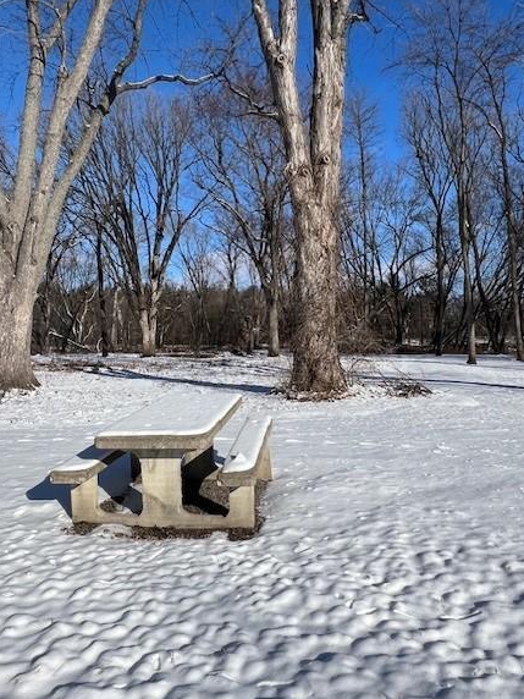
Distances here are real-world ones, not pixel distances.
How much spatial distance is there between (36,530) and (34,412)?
19.5 ft

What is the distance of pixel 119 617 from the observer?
2.55 m

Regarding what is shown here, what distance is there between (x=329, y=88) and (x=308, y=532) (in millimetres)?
8743

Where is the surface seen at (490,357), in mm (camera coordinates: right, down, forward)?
(10565, 367, 25710)

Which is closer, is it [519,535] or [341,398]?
[519,535]

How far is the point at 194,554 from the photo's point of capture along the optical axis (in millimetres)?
3305

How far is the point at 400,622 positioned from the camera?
2.43 meters

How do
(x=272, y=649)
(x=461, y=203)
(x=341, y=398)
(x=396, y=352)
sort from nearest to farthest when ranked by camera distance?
1. (x=272, y=649)
2. (x=341, y=398)
3. (x=461, y=203)
4. (x=396, y=352)

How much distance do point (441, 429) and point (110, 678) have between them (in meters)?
5.70

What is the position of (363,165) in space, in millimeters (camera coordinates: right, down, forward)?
(5874, -10644, 32115)

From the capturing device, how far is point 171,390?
1209 cm

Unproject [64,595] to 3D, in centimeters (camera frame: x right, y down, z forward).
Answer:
(-98, 121, 279)

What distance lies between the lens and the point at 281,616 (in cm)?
252

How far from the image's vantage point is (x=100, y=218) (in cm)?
2642

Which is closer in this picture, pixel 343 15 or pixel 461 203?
pixel 343 15

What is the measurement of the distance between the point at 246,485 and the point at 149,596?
88cm

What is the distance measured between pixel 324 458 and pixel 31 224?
8718 millimetres

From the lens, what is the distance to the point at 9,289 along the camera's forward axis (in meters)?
11.4

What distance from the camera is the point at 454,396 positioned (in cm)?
999

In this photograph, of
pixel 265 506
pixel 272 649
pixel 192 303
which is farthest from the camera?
pixel 192 303

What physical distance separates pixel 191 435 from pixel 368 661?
1695 mm

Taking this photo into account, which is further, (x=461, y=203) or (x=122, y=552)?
(x=461, y=203)

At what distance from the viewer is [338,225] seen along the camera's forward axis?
10.1m
